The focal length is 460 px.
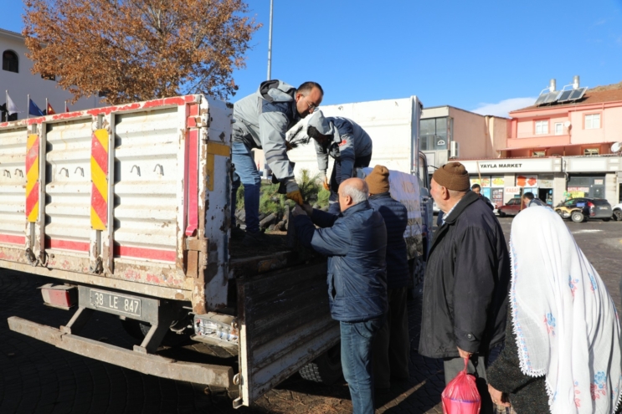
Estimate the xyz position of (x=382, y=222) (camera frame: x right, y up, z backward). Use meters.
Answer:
(0.55, -0.12, -3.50)

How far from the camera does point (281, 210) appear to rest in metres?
7.05

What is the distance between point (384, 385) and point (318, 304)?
121cm

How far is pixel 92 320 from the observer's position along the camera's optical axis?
6.24 m

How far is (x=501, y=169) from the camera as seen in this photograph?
124 feet

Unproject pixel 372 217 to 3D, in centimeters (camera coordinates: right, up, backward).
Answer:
(46, -8, -337)

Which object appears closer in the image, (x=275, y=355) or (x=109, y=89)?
(x=275, y=355)

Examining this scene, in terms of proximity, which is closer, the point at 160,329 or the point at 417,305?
the point at 160,329

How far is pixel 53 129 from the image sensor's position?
3.64 meters

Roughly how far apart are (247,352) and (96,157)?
1768 millimetres

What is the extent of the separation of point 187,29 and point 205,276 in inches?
506

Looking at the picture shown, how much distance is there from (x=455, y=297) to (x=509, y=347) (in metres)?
0.50

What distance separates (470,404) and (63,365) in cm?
426

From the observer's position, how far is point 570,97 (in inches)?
1638

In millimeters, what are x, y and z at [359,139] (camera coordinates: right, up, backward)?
(643, 898, -6047)

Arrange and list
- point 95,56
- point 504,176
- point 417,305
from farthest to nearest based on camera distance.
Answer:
point 504,176, point 95,56, point 417,305

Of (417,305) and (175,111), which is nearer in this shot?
(175,111)

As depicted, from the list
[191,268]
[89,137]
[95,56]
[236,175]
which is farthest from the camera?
[95,56]

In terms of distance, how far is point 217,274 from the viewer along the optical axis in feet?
9.41

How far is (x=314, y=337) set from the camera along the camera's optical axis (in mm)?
3707

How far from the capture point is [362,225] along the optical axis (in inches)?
129

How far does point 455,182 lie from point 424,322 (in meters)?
0.92

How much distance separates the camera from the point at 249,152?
463cm
